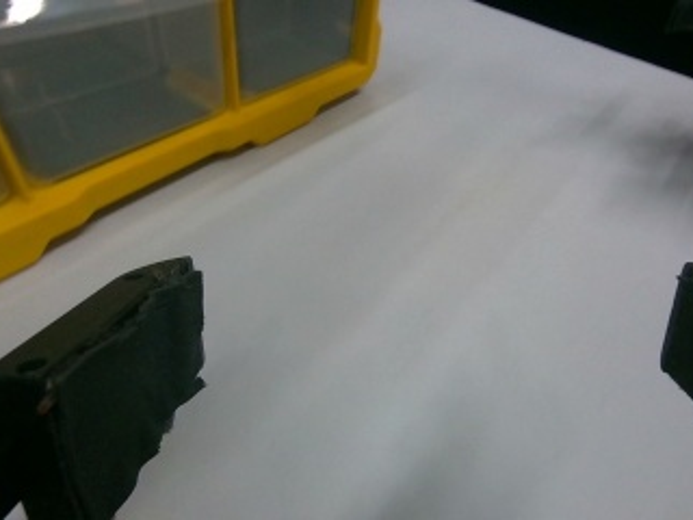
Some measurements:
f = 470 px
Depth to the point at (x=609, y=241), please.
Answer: About 279 millimeters
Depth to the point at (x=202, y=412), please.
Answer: About 183 millimeters
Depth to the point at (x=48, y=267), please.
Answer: About 224 millimeters
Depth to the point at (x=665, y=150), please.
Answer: About 369 millimeters
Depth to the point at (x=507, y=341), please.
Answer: About 220 millimeters
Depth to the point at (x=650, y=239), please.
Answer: About 284 millimeters
